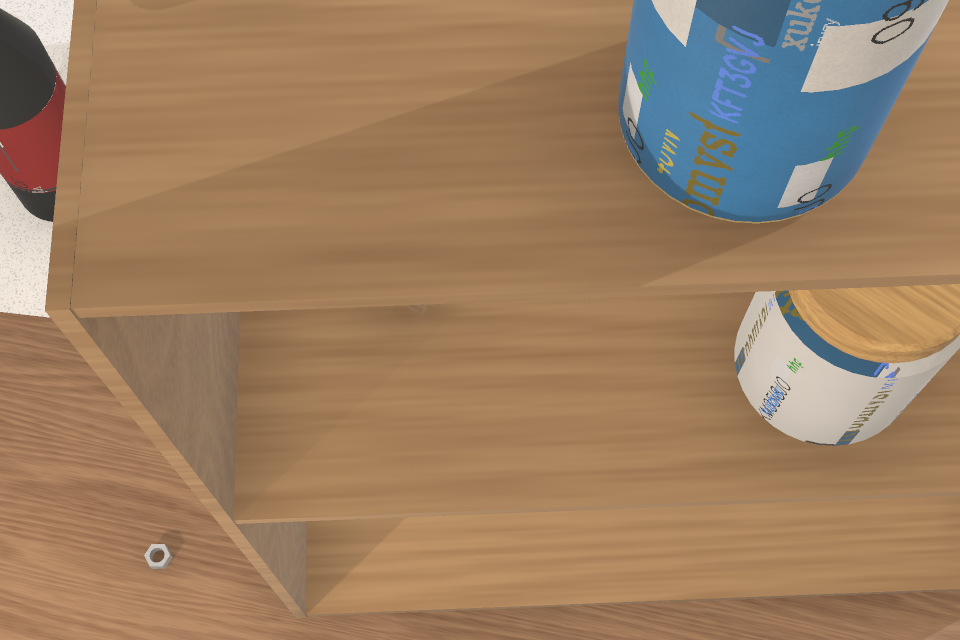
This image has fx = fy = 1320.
### Checking: how far is the nut near (151, 553) from my camera right now (inches)?
29.8 in.

### Find the depth of pixel (894, 513). Measure in inches.
29.9 in.

### Please estimate how far the nut near (151, 553) lies from pixel (274, 396). Measure in inches.
9.7 in.

### Measure how far pixel (721, 84) and pixel (794, 219) are from each other. Measure in inches.
2.6 in.

### Estimate depth: pixel (274, 396). Measure in inches.
21.8 in.

